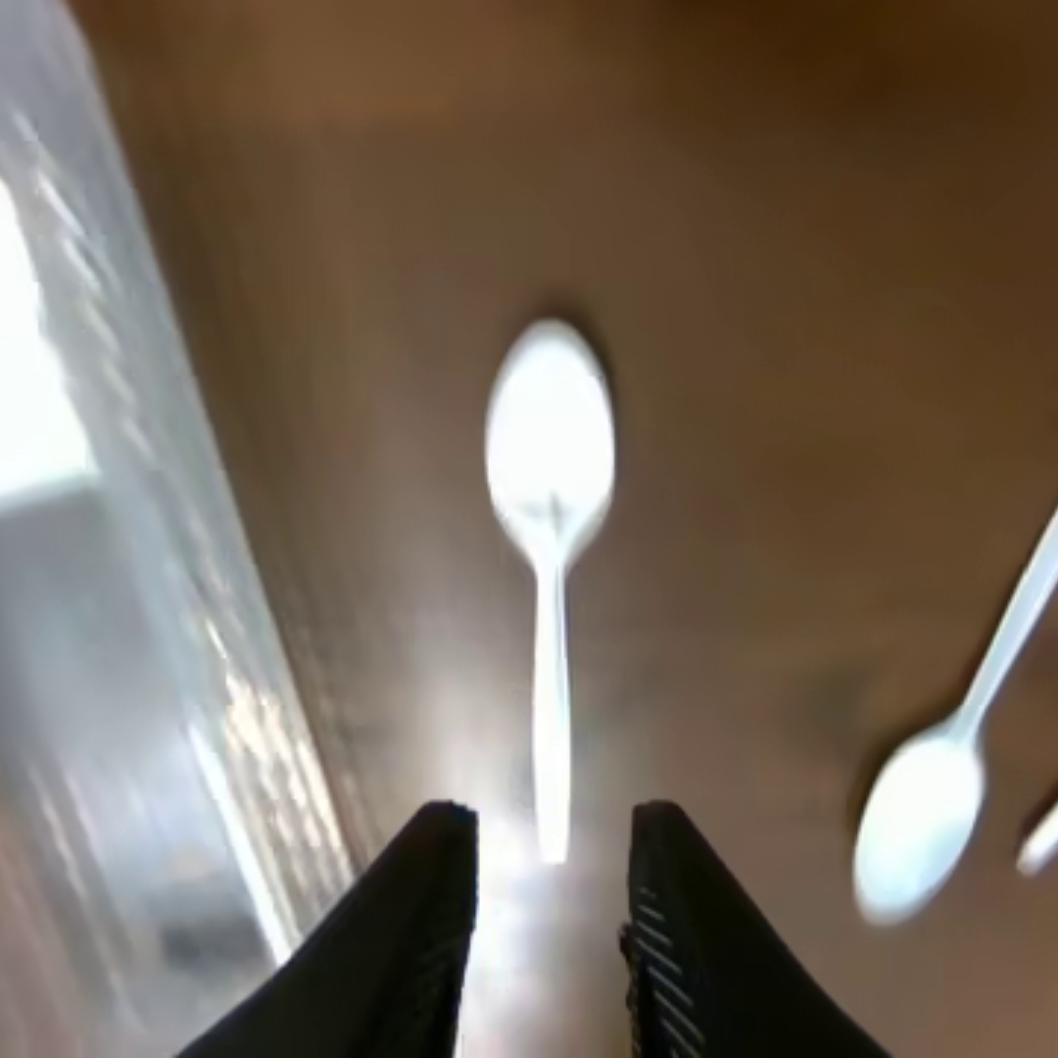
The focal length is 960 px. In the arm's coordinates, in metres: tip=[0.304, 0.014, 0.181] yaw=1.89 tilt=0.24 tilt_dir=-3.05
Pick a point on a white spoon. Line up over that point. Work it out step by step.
White spoon: pixel (930, 783)
Where the gripper would land: (515, 513)
Error right in the image: about 0.133 m
Error up in the image: about -0.088 m
Image right, in the arm's axes = (cos(yaw), sin(yaw)) = (cos(1.89), sin(1.89)) = (-0.314, 0.949)
Image up, in the arm's axes = (-sin(yaw), cos(yaw)) = (-0.949, -0.314)
Move = error right * image right + error up * image up = 0.133 * (-0.314, 0.949) + (-0.088) * (-0.949, -0.314) = (0.042, 0.154) m
New position = tip + move = (0.304, 0.014) + (0.042, 0.154) = (0.346, 0.168) m
Distance to move = sqrt(0.042^2 + 0.154^2) = 0.160 m
Lined up to begin with (within 0.02 m)? 0.160 >= 0.02, so no
